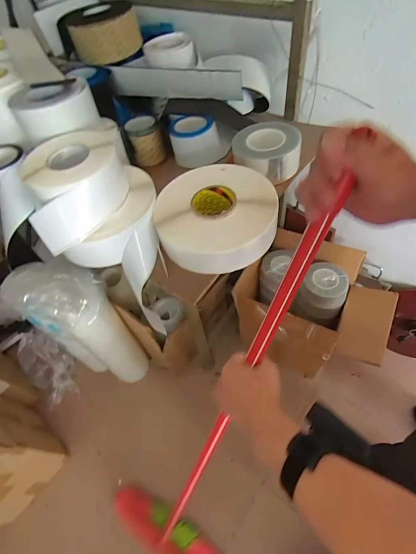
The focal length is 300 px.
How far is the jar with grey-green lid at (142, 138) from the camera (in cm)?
76.8
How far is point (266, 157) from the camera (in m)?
0.640
